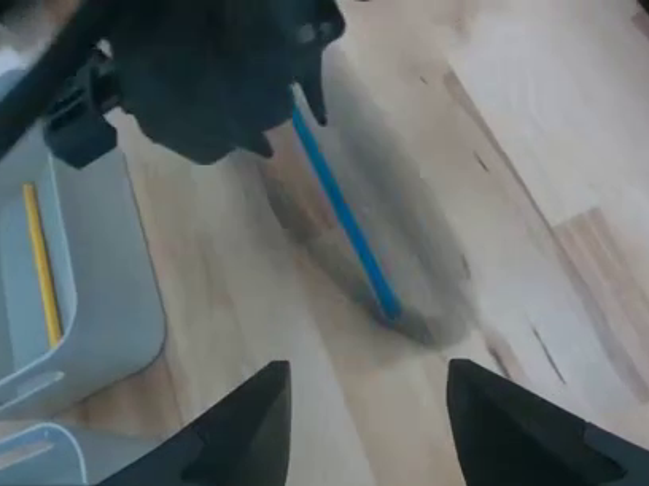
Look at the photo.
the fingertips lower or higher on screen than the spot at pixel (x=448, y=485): higher
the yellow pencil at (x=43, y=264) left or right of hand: left
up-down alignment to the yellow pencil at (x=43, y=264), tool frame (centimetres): down: 5.6
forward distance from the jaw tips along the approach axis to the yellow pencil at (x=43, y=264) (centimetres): 25.1
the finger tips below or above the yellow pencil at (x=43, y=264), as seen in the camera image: below
